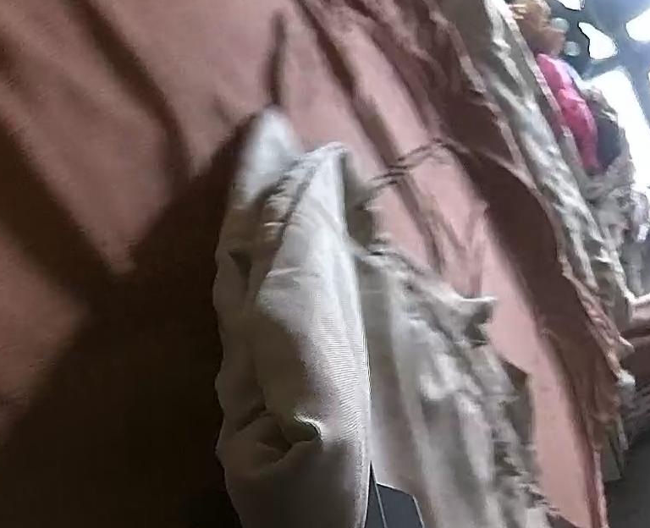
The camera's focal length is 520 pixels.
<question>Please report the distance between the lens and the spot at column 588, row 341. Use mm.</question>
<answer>995 mm</answer>
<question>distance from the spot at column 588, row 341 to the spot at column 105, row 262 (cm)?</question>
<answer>104.5 cm</answer>
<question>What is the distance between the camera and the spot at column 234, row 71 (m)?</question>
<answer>0.326 m</answer>
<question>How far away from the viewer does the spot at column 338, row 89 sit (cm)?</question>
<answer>49.2 cm</answer>
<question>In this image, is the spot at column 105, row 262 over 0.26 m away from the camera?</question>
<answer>no</answer>
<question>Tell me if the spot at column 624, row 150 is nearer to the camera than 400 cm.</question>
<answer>yes</answer>
